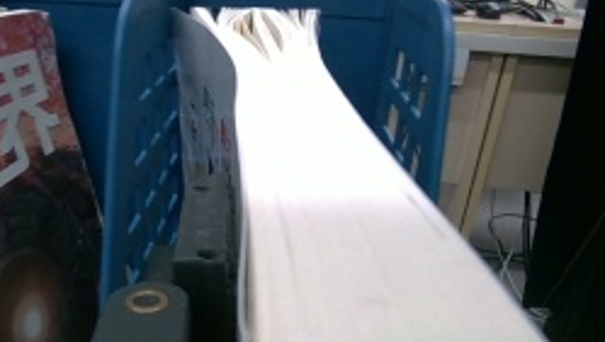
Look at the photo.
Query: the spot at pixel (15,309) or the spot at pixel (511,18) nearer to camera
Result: the spot at pixel (15,309)
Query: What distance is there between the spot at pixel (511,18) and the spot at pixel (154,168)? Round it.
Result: 4 ft
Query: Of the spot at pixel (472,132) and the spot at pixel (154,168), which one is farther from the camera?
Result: the spot at pixel (472,132)
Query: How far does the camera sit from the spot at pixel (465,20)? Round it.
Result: 4 ft
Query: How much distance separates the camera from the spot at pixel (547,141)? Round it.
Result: 5 ft
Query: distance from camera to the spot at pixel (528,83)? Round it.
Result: 4 ft
